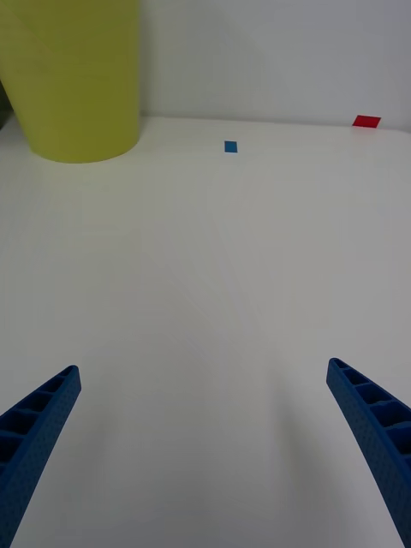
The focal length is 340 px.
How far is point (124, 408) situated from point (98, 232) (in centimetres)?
19.3

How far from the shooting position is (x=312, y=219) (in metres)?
0.387

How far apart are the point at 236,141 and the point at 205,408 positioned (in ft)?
1.370

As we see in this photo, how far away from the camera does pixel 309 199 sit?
0.414 m

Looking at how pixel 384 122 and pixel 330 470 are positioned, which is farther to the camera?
pixel 384 122

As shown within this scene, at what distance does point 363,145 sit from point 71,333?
0.516m

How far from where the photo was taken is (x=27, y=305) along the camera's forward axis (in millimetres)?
279

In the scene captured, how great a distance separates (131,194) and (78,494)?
307mm

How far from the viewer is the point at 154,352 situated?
25.5cm

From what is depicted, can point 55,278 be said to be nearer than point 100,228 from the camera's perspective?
Yes

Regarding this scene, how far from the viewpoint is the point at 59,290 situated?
11.49 inches

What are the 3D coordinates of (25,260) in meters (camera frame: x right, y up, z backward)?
(-0.166, 0.015, -0.315)

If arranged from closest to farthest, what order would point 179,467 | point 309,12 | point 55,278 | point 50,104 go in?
point 179,467 → point 55,278 → point 50,104 → point 309,12

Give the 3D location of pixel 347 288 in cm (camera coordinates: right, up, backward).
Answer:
(13.5, -1.2, -31.2)

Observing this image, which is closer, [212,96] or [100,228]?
[100,228]

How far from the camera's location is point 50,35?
33.3cm

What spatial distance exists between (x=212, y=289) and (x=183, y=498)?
162mm

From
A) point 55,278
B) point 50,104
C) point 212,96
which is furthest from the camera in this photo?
point 212,96

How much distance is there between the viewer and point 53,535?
175 mm

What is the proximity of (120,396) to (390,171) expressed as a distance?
47.5 cm

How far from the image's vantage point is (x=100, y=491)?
190 mm

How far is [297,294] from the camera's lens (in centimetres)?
30.4

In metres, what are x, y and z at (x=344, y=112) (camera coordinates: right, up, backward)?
(0.244, 0.281, -0.570)
